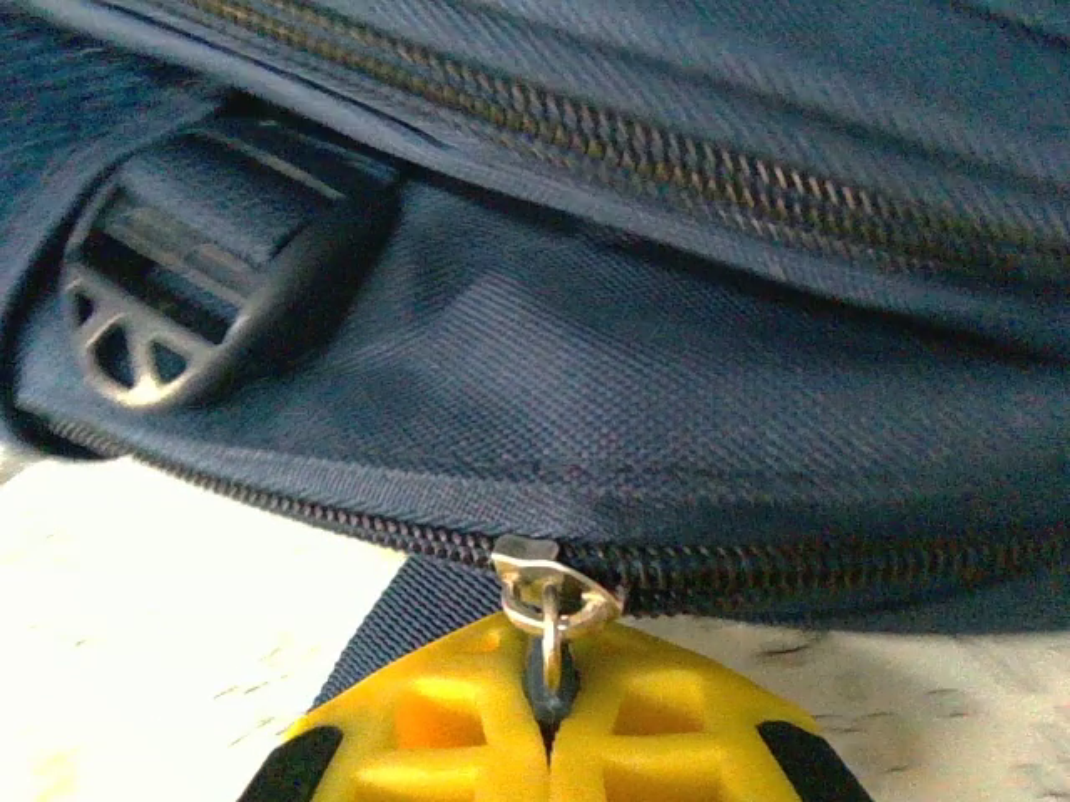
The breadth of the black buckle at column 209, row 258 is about 58 mm.
